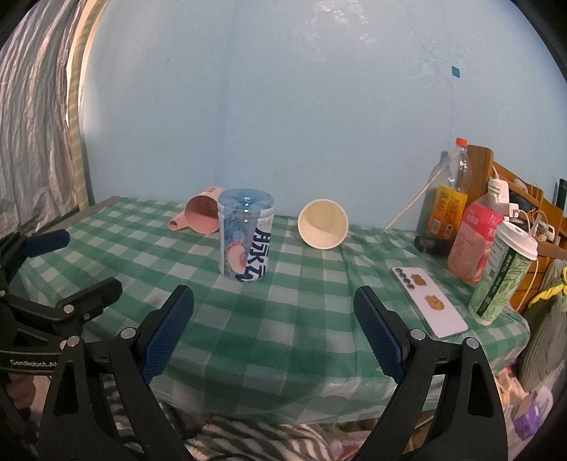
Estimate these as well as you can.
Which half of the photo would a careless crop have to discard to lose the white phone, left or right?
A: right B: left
A
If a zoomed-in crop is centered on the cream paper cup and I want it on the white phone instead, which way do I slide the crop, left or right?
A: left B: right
B
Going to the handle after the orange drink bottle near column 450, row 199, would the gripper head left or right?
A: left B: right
A
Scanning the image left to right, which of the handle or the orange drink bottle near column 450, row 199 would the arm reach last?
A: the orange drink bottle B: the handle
A
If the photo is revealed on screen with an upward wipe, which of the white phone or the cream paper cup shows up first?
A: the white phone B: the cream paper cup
A
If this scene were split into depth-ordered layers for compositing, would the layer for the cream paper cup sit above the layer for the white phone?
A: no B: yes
A
